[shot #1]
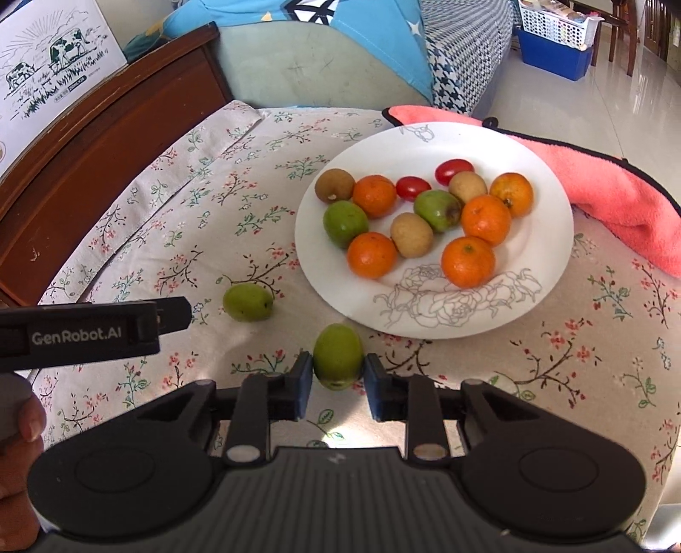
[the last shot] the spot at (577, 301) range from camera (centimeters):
16.5
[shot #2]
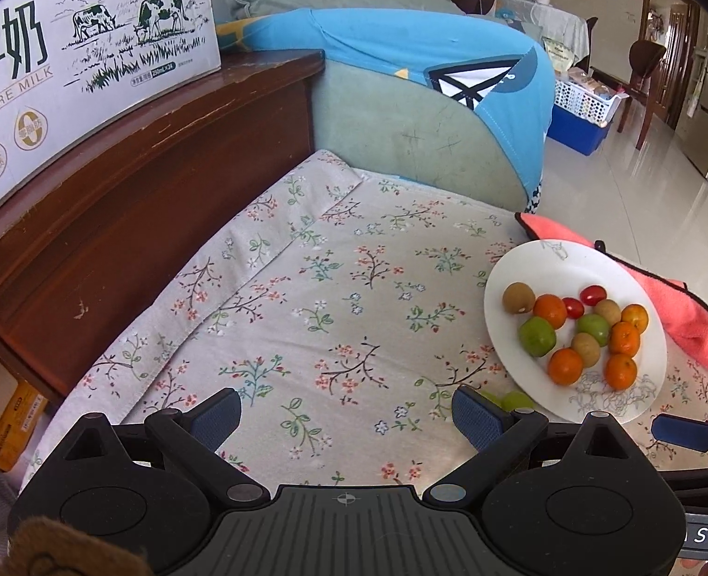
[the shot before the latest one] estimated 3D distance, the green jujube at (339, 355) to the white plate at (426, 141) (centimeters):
21.6
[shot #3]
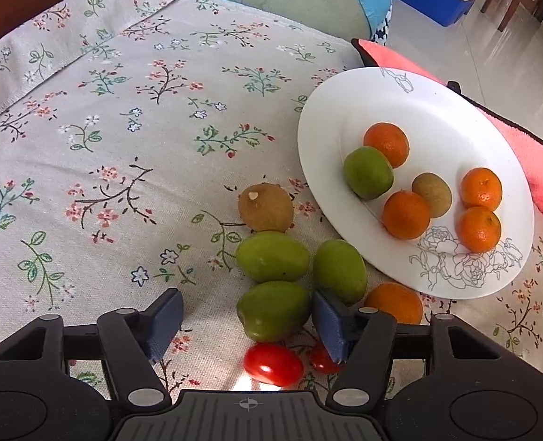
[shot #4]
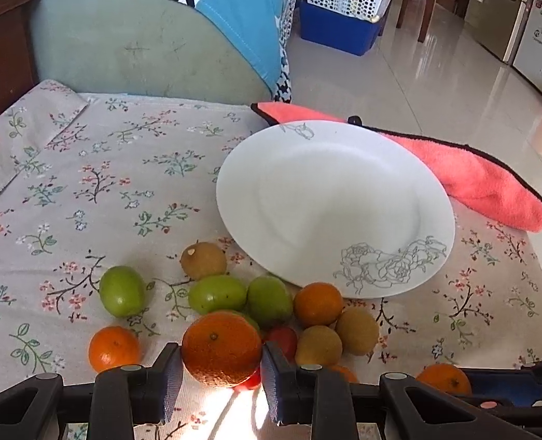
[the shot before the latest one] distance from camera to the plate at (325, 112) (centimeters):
24.7
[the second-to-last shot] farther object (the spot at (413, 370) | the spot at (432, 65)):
spot at (432, 65)
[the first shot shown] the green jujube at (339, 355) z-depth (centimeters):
13.3
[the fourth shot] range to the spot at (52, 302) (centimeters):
22.8
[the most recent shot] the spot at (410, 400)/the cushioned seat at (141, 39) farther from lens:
cushioned seat at (141, 39)
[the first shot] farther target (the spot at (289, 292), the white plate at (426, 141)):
white plate at (426, 141)
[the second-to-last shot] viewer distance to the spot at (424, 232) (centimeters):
21.9
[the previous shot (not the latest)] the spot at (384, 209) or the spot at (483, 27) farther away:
spot at (483, 27)
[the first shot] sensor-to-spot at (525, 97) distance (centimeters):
92.3
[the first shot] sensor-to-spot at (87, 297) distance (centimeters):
29.6
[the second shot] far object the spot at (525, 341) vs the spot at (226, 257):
spot at (226, 257)
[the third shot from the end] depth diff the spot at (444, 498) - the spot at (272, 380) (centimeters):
-19.9
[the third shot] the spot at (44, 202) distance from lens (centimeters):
17.7
